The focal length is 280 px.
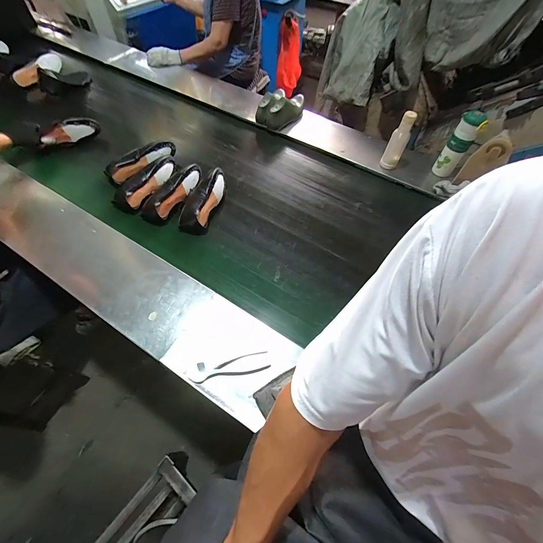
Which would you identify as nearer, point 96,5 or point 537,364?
point 537,364

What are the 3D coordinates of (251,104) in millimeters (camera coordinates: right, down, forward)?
(-104, -863, 1428)

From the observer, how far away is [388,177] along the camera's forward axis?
1.099 metres

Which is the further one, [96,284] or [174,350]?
[96,284]

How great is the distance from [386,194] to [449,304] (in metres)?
0.985

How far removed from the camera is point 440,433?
268 millimetres

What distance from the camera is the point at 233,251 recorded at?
89.4 centimetres

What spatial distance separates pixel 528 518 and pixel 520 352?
147 millimetres

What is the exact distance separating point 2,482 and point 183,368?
1.162m

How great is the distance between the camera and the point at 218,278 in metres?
0.824

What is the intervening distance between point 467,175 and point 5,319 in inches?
63.17

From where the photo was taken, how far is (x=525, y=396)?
17.5cm

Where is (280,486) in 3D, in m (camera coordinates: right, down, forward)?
(0.010, 0.246, 0.316)

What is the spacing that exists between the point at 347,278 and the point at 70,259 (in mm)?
830

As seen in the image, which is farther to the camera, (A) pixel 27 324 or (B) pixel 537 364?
(A) pixel 27 324

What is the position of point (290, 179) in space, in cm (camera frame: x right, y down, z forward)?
(7.7, -36.5, 110.0)

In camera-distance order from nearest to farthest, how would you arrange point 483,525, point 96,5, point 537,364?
point 537,364 < point 483,525 < point 96,5

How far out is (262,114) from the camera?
120.6cm

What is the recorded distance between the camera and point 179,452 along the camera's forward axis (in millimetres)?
1131

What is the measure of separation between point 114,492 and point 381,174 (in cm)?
164.8

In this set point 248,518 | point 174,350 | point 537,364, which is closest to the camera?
point 537,364

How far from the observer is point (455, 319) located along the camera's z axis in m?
0.192

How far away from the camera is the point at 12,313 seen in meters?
0.850
